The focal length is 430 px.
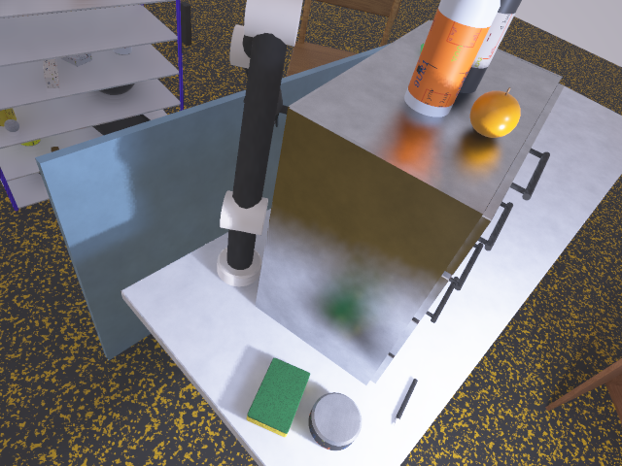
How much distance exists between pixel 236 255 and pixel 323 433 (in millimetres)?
351

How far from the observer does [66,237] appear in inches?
36.36

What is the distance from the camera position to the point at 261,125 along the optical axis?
68.4 cm

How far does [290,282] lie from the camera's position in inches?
29.07

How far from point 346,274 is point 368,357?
180mm

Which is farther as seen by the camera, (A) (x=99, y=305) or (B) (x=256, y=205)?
(A) (x=99, y=305)

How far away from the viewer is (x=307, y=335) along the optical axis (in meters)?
0.804

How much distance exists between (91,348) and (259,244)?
77.7 cm

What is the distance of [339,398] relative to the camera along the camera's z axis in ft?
2.380

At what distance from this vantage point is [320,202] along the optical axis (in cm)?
58.9

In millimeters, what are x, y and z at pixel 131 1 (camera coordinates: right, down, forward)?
(-603, -779, 1454)

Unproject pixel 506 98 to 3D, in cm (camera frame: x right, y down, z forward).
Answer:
(24.1, -16.6, 53.3)

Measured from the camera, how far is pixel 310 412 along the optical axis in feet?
2.385

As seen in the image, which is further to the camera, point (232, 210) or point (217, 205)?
point (217, 205)

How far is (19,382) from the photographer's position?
125.9cm

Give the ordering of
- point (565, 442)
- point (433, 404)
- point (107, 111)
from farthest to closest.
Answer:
point (107, 111), point (565, 442), point (433, 404)

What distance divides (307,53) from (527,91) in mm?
1470
